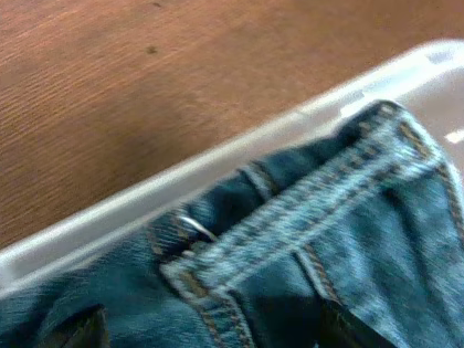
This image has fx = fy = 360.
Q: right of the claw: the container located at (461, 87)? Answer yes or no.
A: Yes
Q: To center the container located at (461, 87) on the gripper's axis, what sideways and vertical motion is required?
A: It's 194 mm to the right and 24 mm up in the gripper's frame.
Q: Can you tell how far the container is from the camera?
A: The depth is 280 mm.
